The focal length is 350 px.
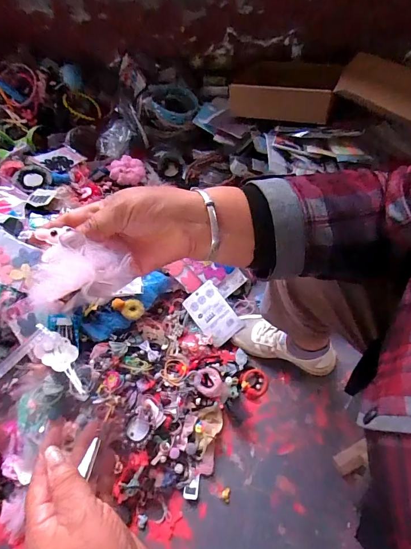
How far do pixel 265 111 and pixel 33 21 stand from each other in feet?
3.017

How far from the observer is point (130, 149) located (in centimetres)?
112.4

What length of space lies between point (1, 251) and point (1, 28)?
100.7 cm

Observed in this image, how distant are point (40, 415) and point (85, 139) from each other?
867 millimetres

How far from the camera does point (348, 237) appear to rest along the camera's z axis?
0.309 m

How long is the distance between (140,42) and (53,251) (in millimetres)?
1346

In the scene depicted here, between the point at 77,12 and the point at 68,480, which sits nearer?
the point at 68,480

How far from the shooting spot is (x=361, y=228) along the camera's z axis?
30.7 cm

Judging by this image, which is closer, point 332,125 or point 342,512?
point 342,512

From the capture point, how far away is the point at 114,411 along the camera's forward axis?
0.704 metres

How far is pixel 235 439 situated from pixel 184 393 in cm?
14.0

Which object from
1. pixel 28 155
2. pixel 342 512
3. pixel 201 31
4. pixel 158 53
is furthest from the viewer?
pixel 158 53

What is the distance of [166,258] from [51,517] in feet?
0.668

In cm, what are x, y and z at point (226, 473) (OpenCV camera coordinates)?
(4.3, 39.3, 70.7)

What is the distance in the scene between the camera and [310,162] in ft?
2.884

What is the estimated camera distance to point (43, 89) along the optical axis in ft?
3.608

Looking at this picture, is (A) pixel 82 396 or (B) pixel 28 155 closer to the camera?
(A) pixel 82 396

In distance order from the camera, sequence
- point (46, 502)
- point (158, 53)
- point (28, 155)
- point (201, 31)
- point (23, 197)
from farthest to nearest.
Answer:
point (158, 53), point (201, 31), point (28, 155), point (23, 197), point (46, 502)

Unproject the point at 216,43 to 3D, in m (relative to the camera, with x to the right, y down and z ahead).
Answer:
(0.038, -0.820, 1.196)

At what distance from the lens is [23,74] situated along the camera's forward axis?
3.493 feet

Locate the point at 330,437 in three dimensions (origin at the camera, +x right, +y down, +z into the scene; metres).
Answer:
(0.255, 0.333, 0.724)

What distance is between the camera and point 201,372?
2.490ft

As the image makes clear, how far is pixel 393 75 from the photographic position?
99.4 centimetres
